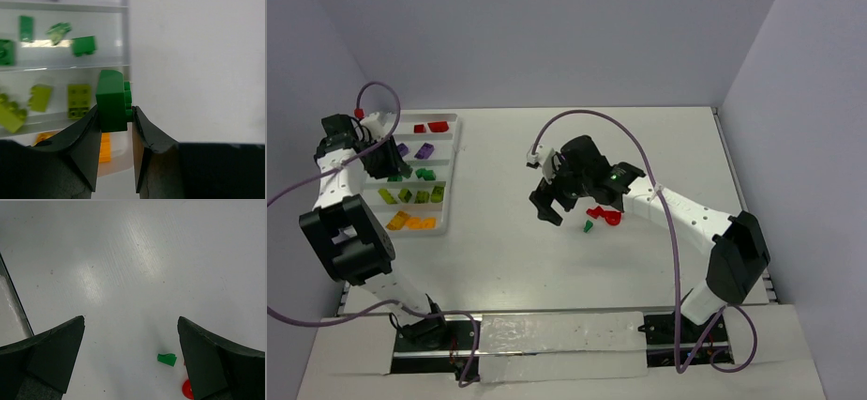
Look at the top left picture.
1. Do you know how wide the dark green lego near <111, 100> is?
approximately 1.1 inches
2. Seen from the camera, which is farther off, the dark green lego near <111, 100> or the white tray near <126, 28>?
the white tray
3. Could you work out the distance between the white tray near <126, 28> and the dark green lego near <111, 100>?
approximately 7.7 inches
